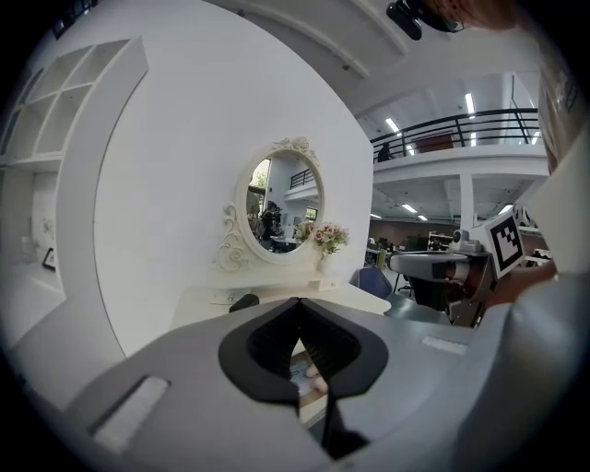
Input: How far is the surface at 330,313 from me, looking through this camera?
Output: 7.7 cm or so.
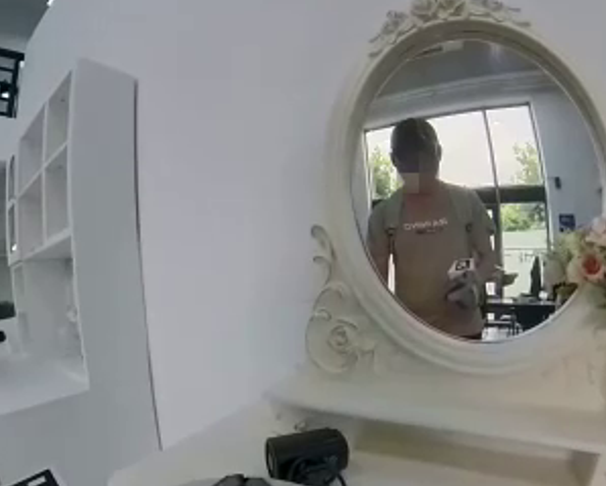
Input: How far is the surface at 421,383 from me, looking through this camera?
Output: 50.1 cm or so.
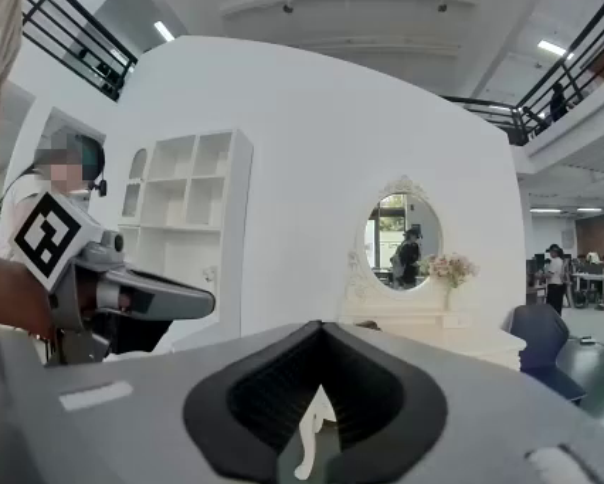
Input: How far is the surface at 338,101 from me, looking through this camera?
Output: 129.3 cm or so.
